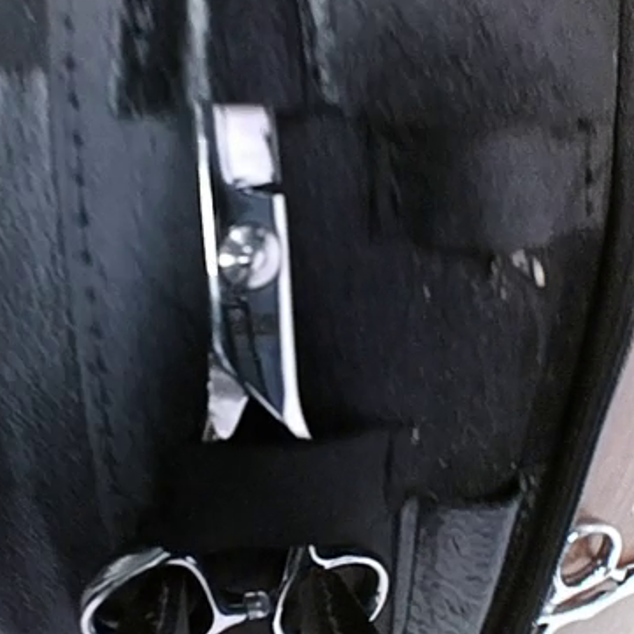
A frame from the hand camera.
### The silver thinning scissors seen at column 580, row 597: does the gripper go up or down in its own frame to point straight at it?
Down.

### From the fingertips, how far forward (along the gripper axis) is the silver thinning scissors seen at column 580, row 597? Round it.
Approx. 4 cm.

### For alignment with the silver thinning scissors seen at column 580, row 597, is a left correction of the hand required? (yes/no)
No.

